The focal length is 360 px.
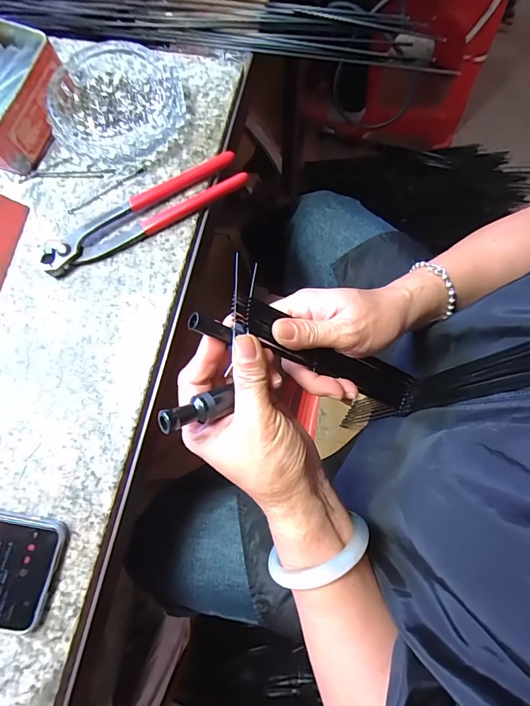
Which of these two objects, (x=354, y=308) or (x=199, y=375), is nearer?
(x=199, y=375)

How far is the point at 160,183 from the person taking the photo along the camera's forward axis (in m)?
0.347

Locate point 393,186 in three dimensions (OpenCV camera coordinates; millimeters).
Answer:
(397, -513, 1110)

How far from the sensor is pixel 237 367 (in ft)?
0.702

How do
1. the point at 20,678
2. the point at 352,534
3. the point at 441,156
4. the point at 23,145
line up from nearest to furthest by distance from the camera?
the point at 352,534
the point at 20,678
the point at 23,145
the point at 441,156

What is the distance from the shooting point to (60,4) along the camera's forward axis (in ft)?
1.395

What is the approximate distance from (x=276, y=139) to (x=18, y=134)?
3.058ft

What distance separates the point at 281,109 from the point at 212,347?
107.2cm

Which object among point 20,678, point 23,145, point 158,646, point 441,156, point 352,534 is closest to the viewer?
point 352,534

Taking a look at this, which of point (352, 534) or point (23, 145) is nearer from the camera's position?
point (352, 534)

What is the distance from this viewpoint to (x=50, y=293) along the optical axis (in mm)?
327

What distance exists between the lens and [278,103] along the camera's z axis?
101.0 centimetres

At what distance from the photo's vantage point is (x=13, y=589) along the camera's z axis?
0.262 meters

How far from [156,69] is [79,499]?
15.81 inches

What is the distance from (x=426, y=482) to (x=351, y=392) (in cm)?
7.6

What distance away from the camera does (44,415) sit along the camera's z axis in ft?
0.989

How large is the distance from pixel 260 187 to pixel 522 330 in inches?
39.42

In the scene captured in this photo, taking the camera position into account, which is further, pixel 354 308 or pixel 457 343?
pixel 457 343

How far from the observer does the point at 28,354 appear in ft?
1.036

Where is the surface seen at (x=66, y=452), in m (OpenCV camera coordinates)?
(-0.162, 0.082, 0.294)

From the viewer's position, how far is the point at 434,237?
115.6 cm

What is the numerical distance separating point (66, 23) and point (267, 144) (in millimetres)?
758

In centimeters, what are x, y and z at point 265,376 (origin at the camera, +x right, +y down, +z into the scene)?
(0.0, 1.4, 21.6)
